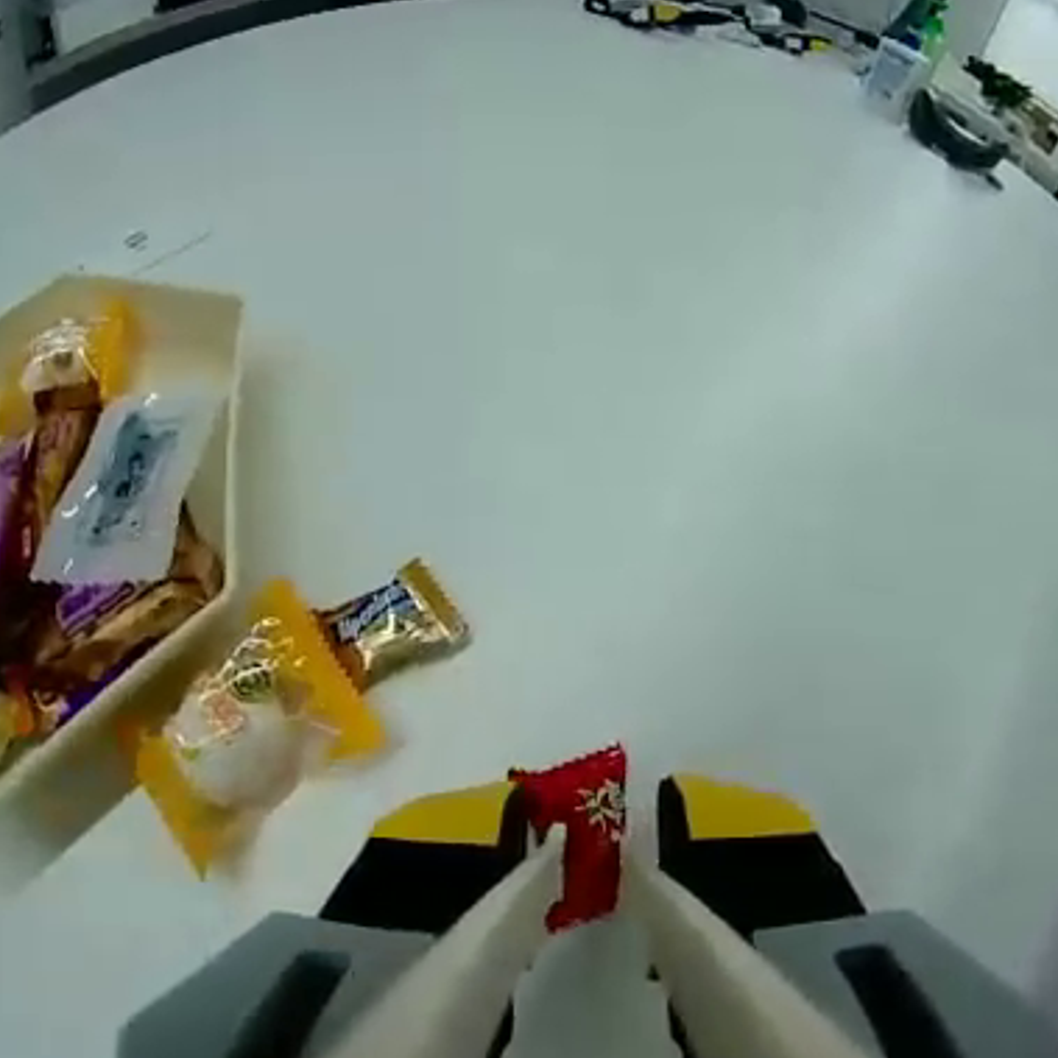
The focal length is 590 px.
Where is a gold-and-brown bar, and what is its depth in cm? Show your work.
Position in the image: (395, 623)
Opposite edges: (374, 589), (414, 663)
Size in pixels = √((414 - 374)² + (663 - 589)²) = 84 px
Real size ≈ 2.3 cm
Distance = focal length · real size / size in pixels = 590 · 2.3 / 84 = 16.2 cm
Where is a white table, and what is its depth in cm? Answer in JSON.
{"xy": [741, 386], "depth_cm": 23.9}
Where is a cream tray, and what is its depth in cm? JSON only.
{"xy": [199, 316], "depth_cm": 17.1}
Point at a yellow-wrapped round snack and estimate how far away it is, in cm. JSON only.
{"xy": [249, 716], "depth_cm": 12.0}
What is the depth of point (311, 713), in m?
0.130
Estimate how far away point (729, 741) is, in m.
0.161
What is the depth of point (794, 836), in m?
0.078
